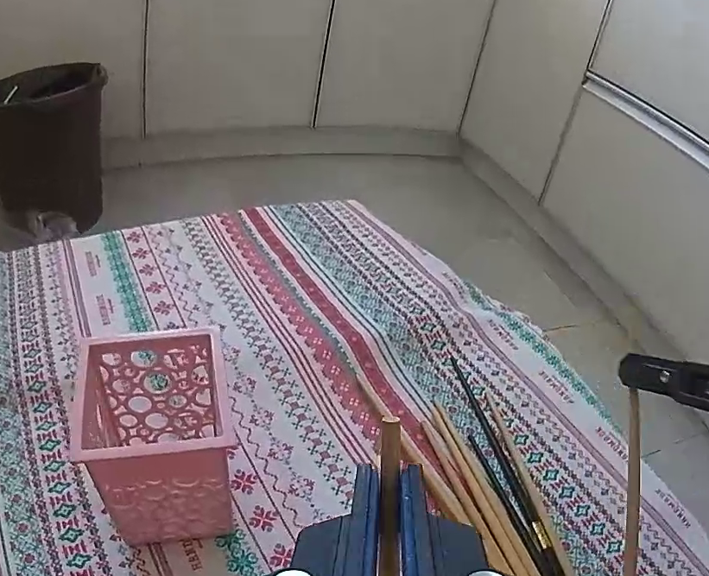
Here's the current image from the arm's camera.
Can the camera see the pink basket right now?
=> yep
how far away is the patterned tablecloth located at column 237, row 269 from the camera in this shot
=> 0.473 m
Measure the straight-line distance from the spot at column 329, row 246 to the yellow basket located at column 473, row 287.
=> I can't see the yellow basket here.
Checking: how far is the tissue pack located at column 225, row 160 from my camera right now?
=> This image doesn't seem to have a tissue pack in it.
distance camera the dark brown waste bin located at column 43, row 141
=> 0.782 m
